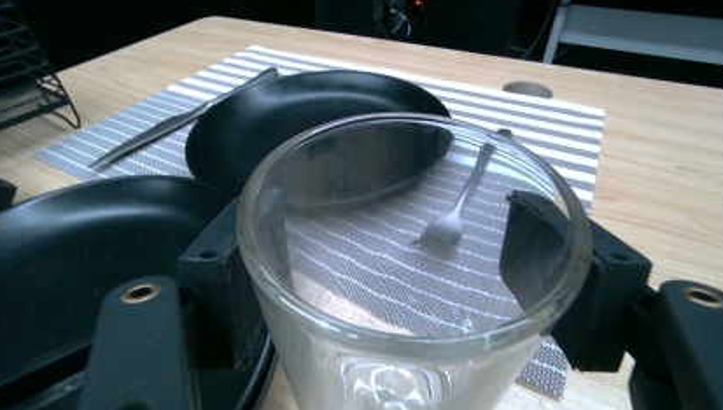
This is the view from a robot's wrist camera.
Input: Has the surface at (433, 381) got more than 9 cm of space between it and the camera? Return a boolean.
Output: False
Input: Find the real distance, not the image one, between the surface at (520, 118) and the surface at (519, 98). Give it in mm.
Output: Around 42 mm.
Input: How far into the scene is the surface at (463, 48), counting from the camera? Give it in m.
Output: The camera is 1.758 m from the surface at (463, 48).
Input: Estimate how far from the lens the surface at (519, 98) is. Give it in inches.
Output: It's roughly 15.2 in from the lens.
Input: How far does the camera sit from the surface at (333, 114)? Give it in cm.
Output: Depth: 35.6 cm.
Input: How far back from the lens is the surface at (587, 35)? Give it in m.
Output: Estimated at 1.506 m.
